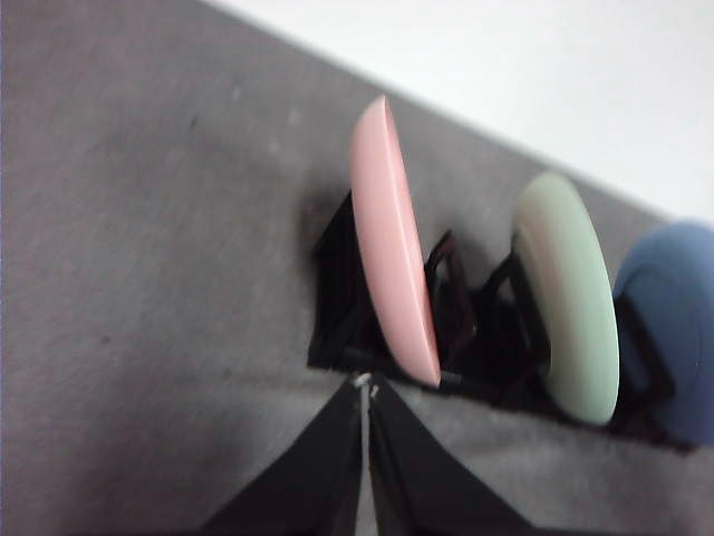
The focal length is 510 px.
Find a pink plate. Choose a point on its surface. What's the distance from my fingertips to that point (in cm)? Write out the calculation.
Where the fingertips would meet: pixel (369, 390), depth ≈ 12.3 cm
Pink plate: pixel (387, 237), depth ≈ 26.2 cm
Ahead = object depth - fingertip depth = 26.2 - 12.3 = 13.9 cm
Right of the fingertips ≈ 1.1 cm
Down from the fingertips ≈ -4.6 cm
Total distance = √(ahead² + right² + down²) = √(13.9² + 1.1² + (-4.6)²) = 14.7 cm
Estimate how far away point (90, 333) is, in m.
0.300
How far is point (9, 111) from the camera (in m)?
0.377
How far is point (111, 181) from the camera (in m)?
0.380
